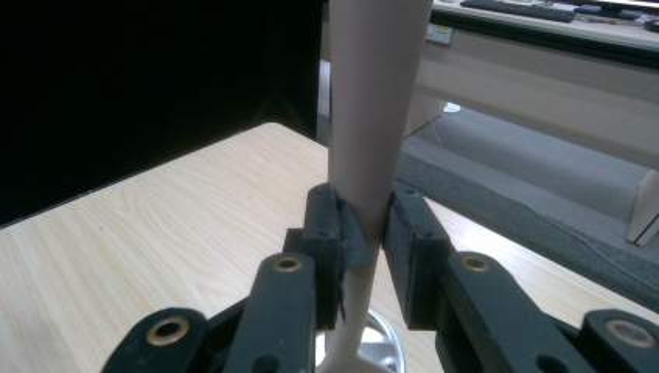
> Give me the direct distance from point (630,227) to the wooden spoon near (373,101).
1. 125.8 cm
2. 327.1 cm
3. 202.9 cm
3.
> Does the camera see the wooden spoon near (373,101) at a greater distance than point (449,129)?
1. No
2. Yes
1.
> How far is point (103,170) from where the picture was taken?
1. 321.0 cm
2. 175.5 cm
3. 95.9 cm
3.
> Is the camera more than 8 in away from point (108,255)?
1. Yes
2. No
1.
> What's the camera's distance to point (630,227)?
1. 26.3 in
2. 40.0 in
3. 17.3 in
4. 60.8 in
4.
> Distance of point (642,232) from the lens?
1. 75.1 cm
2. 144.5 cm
2.
